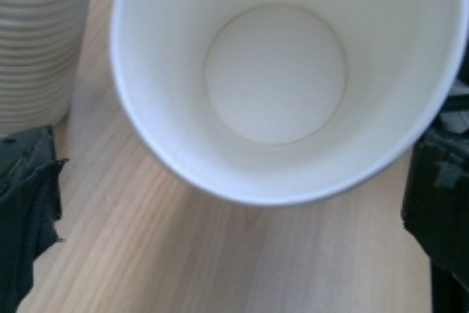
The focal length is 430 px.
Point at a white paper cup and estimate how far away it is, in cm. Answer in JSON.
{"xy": [292, 20], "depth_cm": 13.9}
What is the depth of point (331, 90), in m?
0.139
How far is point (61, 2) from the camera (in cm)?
17.1
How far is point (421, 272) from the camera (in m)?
0.271
